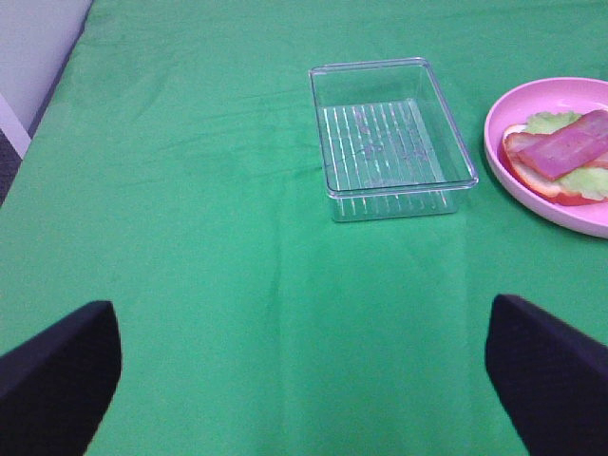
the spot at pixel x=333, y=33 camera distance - 25.7in
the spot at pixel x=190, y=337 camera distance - 14.9in
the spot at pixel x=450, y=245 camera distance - 16.7in
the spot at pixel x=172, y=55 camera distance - 24.8in
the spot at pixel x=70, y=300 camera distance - 15.9in
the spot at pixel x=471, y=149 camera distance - 19.7in
